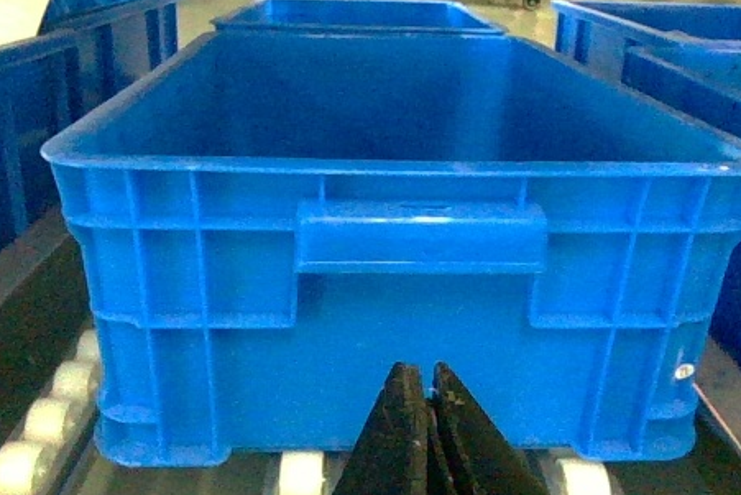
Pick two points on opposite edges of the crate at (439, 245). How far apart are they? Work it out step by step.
True size ≈ 29.0 cm
Opposite edges: (82, 250), (736, 241)
Size in the image = sqrt((736 - 82)^2 + (250 - 241)^2) = 654 px
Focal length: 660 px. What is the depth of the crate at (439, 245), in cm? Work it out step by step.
Depth = focal length * true size / size in the image = 660 * 29.0 / 654 = 29.3 cm
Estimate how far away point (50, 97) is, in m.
0.605
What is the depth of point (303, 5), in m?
1.071
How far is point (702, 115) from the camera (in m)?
0.479
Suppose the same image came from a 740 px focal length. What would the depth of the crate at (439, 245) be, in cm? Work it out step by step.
Depth = focal length * true size / size in the image = 740 * 29.0 / 654 = 32.8 cm
